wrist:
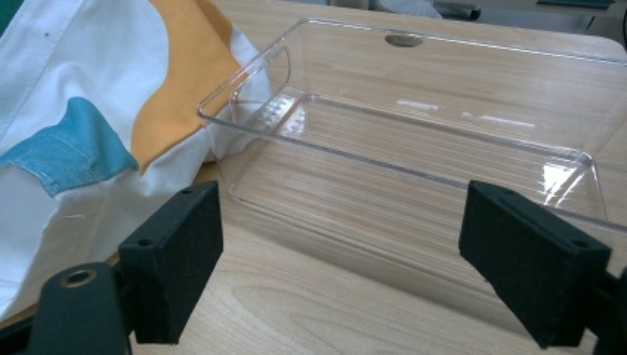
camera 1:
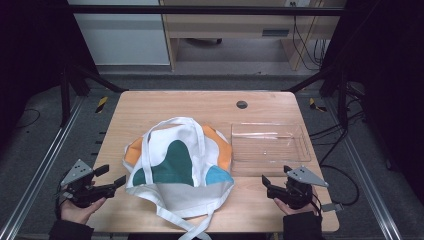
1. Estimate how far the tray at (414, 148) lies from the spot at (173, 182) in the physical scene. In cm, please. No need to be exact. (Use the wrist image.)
I'd say 19 cm.
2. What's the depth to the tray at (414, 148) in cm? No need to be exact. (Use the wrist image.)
Somewhere near 27 cm.
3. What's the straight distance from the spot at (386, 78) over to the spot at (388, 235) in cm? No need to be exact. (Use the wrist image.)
Somewhere around 21 cm.
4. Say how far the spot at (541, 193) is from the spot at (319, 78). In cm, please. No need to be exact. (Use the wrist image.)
Best guess: 24 cm.
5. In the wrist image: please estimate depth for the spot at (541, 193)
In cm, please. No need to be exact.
It's roughly 23 cm from the lens.
